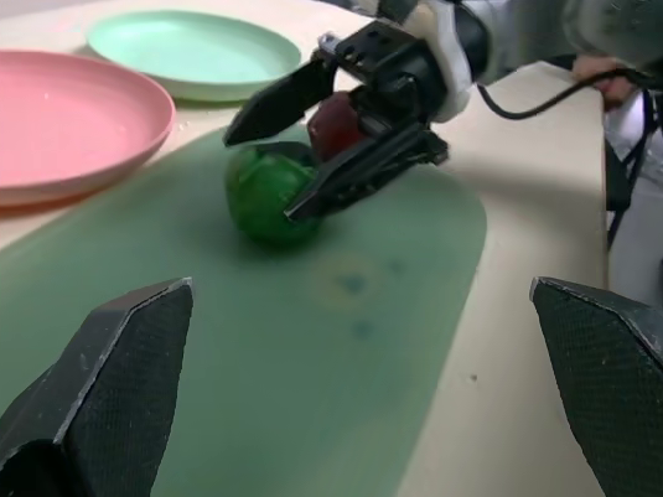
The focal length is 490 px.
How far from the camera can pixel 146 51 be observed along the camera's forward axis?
1.516 ft

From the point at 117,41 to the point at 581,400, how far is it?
495mm

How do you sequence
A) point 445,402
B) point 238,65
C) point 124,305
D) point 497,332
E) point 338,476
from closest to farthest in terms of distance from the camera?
point 124,305 < point 338,476 < point 445,402 < point 497,332 < point 238,65

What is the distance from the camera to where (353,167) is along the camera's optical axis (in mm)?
235

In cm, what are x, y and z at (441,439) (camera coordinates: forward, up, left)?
(19.5, -7.6, -4.4)

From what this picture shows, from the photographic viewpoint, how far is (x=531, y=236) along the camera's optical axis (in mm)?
326

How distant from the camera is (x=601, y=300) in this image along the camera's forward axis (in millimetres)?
81

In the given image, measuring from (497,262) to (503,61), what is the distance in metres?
0.117

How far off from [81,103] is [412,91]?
254 mm

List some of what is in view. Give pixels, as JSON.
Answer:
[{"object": "red-pink ball", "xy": [331, 124]}]

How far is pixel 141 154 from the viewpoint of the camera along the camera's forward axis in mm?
287

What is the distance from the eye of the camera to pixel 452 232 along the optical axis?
0.309m

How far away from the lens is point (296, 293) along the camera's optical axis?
24.3 centimetres

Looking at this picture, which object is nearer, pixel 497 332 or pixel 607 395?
pixel 607 395

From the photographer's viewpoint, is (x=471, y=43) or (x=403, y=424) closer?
(x=403, y=424)

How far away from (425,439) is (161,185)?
0.684ft

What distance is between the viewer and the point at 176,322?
89 mm

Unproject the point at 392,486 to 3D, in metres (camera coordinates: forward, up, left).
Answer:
(0.175, -0.085, -0.022)
